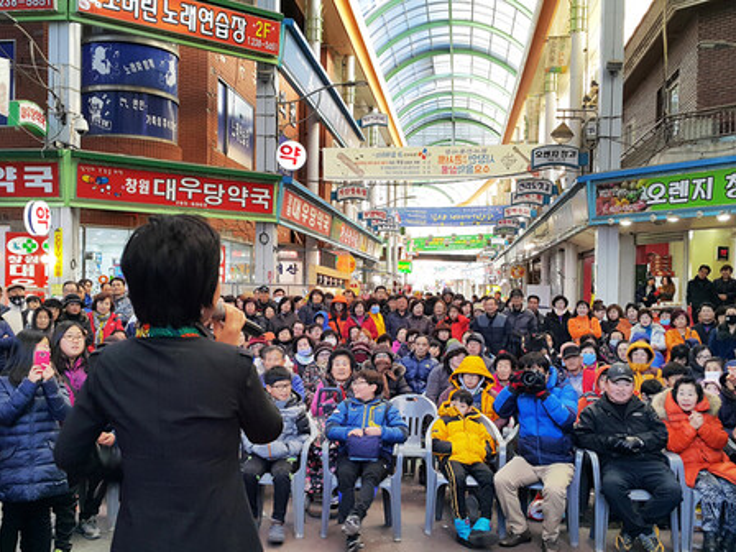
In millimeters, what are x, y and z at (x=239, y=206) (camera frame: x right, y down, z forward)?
(-3032, -1640, 15170)

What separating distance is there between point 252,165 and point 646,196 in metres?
11.3

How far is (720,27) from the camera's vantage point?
1521 centimetres

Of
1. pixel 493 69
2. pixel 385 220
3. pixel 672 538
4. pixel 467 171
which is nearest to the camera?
pixel 672 538

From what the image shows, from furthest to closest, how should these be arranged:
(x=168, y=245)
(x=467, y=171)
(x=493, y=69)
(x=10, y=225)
(x=493, y=69), (x=467, y=171), (x=10, y=225), (x=168, y=245)

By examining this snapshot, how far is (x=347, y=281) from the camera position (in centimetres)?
3411

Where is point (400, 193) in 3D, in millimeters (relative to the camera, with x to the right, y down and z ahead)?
(2660, -6979, 55019)

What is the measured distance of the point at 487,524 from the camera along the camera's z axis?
220 inches

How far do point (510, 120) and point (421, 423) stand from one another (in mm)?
36580

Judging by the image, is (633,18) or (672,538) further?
(633,18)

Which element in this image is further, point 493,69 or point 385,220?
point 493,69

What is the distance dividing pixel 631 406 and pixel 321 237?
17.3 meters

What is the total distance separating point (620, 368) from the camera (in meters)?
5.70

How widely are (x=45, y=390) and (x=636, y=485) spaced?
4.61m

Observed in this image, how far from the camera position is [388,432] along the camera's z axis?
19.1 feet

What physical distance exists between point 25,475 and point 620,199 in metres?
14.0

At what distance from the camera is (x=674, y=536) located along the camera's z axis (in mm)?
5551

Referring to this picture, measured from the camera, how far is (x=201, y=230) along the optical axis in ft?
6.55

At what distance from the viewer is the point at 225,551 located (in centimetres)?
195

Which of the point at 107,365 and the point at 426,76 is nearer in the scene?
the point at 107,365

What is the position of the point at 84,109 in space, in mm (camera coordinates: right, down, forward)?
(-6421, -3780, 14465)

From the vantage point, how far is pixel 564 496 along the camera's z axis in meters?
5.44

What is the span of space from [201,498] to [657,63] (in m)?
19.9
